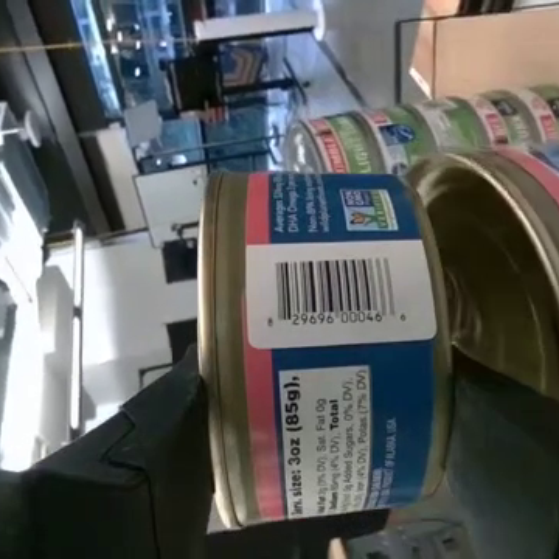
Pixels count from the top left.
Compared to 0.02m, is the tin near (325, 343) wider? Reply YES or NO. YES
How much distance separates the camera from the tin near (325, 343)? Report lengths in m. It's about 0.085m away.
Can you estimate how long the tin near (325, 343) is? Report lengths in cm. Maybe 6.6cm.
